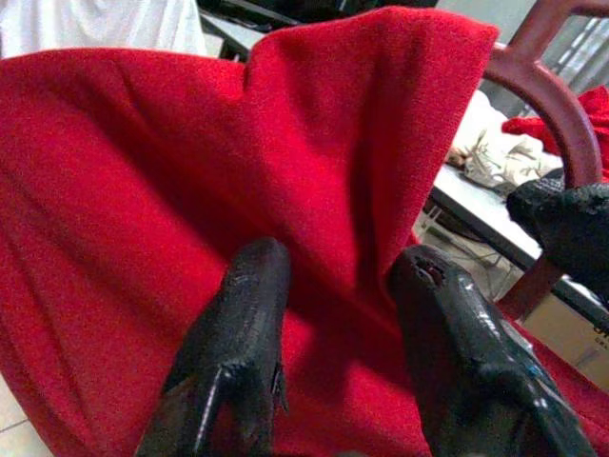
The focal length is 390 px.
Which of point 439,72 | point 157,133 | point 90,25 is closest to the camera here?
point 439,72

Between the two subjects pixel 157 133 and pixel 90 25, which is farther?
pixel 90 25

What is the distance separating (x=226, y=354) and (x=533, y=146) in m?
0.764

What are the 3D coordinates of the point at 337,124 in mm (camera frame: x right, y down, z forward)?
(8, -27, 98)

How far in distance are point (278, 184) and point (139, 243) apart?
0.046 metres

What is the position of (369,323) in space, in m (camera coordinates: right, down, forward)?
(0.016, 0.024, 0.100)

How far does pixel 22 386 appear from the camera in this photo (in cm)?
14.2

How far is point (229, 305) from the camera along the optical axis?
0.069 metres

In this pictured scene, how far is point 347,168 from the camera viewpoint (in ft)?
0.325

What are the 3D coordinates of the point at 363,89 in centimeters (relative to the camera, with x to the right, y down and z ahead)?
(1.4, -3.4, 9.3)

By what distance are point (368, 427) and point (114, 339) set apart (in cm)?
8.1

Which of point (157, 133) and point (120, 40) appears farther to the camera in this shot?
point (120, 40)

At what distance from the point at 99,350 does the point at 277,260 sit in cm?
8.1

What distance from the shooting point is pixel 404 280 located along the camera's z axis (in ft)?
0.276

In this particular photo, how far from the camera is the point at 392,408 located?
10.0cm

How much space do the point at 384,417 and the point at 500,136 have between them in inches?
26.61

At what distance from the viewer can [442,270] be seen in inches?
3.05

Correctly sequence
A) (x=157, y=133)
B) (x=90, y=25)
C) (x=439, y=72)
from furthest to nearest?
1. (x=90, y=25)
2. (x=157, y=133)
3. (x=439, y=72)

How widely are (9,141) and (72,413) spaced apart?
0.093 metres

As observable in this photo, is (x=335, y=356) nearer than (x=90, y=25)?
Yes

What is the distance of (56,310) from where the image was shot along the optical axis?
0.430 ft

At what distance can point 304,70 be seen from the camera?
0.097 metres

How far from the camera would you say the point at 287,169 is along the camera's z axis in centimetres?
9.8
